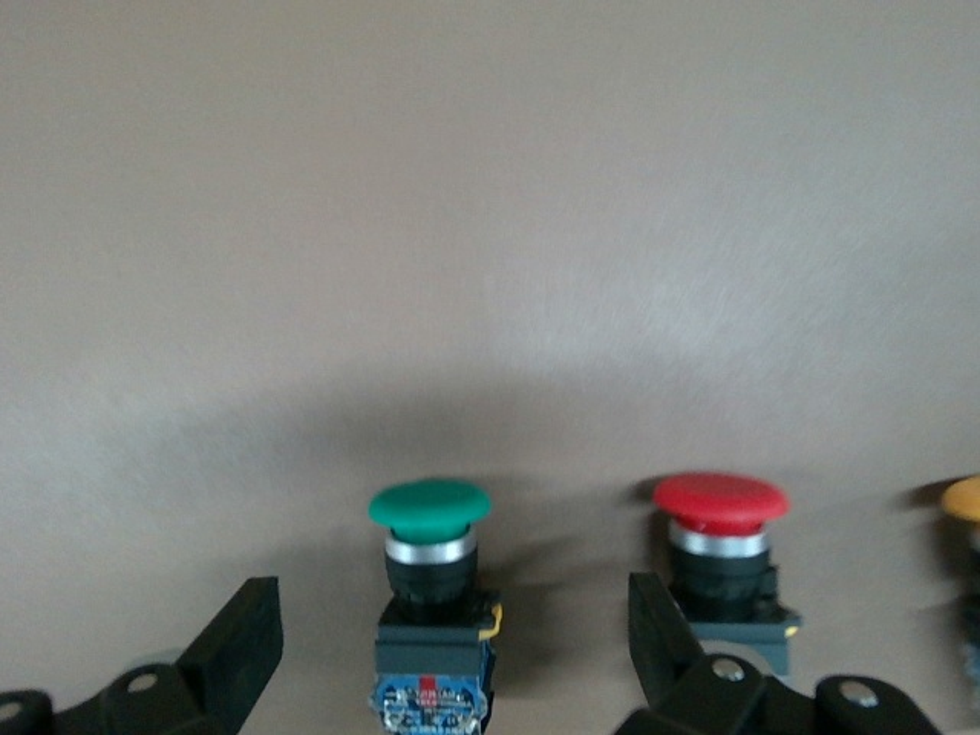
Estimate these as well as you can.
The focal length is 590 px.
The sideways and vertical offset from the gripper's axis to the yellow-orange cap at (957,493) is 153 mm right and 20 mm up.
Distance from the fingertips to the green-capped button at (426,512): 25 mm.
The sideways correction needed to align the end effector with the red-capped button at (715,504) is 75 mm right.
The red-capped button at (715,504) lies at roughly 172 mm from the camera.
